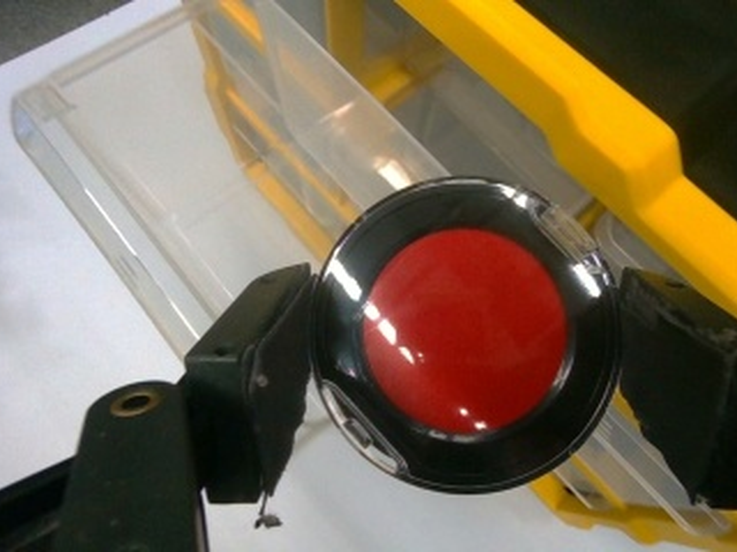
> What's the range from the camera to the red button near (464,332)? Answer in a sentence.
In this image, the depth of the red button near (464,332) is roughly 3.3 inches.
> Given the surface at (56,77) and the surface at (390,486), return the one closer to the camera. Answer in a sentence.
Of the surface at (56,77) and the surface at (390,486), the one in front from the camera's view is the surface at (56,77).
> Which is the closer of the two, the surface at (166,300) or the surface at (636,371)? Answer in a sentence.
Measured from the camera, the closer of the surface at (166,300) and the surface at (636,371) is the surface at (636,371).
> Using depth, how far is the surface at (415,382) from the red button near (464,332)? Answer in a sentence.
Between the surface at (415,382) and the red button near (464,332), the distance is 0.5 inches.
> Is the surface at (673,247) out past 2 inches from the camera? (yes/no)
Yes.
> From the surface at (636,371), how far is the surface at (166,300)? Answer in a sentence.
A straight line from the surface at (636,371) to the surface at (166,300) would be 4.0 inches long.
